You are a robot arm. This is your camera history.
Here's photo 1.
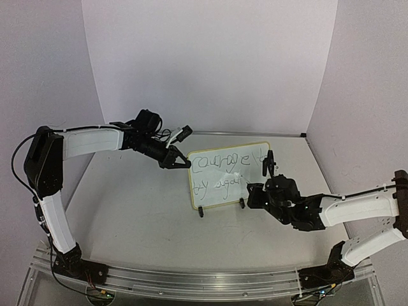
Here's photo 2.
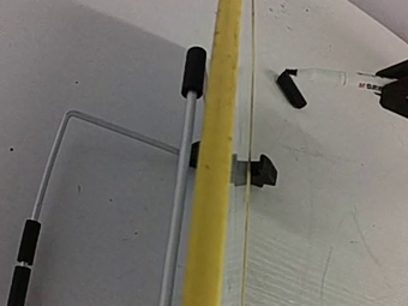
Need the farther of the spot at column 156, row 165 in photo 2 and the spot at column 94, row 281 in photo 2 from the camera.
the spot at column 156, row 165 in photo 2
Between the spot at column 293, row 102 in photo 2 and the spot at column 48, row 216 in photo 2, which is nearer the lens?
the spot at column 48, row 216 in photo 2
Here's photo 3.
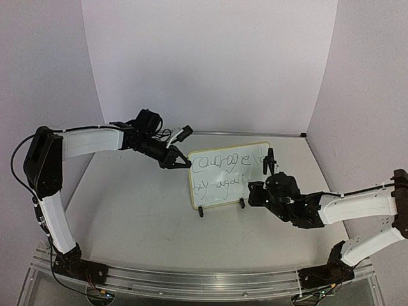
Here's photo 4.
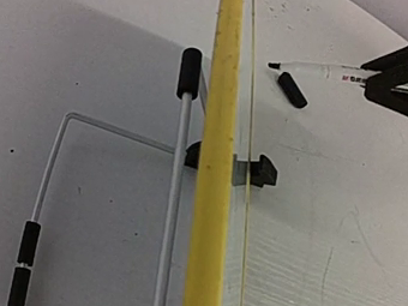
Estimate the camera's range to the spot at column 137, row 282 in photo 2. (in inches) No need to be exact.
about 10 in
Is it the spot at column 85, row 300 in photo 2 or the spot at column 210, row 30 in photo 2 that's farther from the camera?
the spot at column 210, row 30 in photo 2
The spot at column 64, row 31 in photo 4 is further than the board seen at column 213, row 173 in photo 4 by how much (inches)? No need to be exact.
about 11 in
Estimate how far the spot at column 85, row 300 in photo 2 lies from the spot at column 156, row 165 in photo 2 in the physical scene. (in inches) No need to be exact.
about 5 in
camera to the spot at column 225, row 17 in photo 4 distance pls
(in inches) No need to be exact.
about 4 in
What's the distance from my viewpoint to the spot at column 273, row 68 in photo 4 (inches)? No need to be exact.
about 17 in
